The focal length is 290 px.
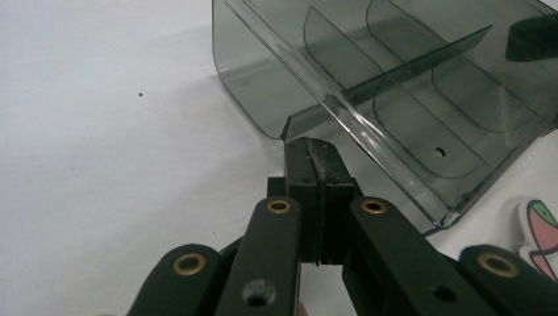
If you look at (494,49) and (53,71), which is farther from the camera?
(494,49)

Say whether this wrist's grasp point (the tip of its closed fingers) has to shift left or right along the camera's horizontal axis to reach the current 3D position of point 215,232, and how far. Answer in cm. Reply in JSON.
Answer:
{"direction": "left", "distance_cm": 3.4}

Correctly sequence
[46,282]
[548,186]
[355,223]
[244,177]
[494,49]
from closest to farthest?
1. [355,223]
2. [46,282]
3. [244,177]
4. [548,186]
5. [494,49]

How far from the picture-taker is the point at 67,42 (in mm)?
144

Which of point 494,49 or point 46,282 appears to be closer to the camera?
point 46,282

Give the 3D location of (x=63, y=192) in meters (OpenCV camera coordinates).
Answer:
(-0.080, 0.013, 0.105)

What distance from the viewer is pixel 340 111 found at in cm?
8.7

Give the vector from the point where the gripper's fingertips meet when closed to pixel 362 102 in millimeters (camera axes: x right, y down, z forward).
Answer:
(32, -30, 33)

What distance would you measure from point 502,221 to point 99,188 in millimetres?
181

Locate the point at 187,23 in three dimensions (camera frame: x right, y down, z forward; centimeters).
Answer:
(-5.5, -8.2, 17.2)

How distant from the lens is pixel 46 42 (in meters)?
0.142

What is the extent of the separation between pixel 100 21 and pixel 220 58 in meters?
0.079

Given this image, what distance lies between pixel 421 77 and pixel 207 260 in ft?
0.594

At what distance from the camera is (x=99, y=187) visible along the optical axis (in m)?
0.108

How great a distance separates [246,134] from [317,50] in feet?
0.241

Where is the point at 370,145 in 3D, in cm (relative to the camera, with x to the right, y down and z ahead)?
(2.7, -0.4, 8.3)

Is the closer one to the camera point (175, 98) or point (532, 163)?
point (175, 98)

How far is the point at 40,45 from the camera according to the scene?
0.459 ft

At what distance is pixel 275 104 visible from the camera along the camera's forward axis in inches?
4.57

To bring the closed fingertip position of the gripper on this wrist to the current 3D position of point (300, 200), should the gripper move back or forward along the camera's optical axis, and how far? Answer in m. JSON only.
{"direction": "back", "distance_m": 0.038}

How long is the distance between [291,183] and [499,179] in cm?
14.2

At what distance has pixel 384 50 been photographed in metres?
0.196

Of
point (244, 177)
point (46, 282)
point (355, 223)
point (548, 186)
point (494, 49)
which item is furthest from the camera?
point (494, 49)

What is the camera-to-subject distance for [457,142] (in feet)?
0.527

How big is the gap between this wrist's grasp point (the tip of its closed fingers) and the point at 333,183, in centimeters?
3.9

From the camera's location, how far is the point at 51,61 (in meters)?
0.136

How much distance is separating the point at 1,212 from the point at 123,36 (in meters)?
0.104
